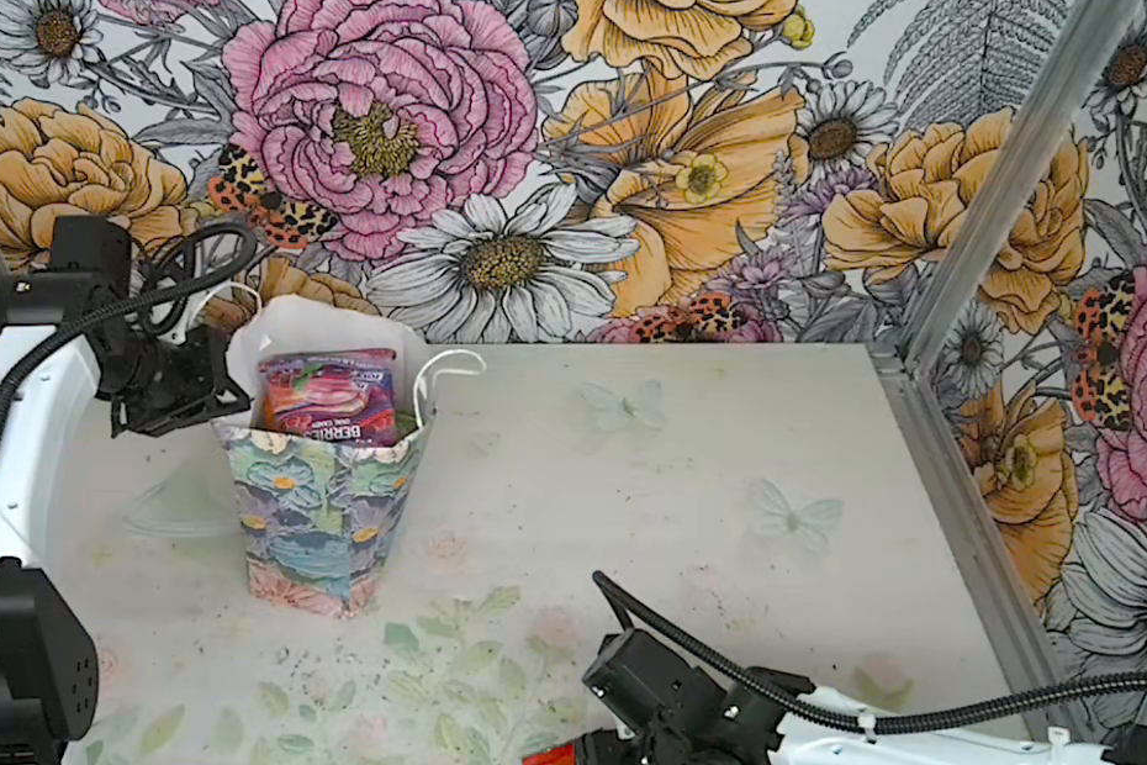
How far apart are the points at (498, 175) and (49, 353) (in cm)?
63.2
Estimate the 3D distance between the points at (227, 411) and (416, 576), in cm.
30.6
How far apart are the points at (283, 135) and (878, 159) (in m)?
0.672
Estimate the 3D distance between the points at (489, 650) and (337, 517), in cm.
23.0
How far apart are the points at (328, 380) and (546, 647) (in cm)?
35.5
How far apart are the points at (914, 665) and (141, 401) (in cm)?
79.8
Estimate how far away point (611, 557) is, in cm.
104.2
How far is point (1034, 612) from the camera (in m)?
1.047
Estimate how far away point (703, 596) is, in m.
1.012
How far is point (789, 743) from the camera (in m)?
0.581
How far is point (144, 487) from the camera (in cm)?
110.0
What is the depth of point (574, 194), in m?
1.097
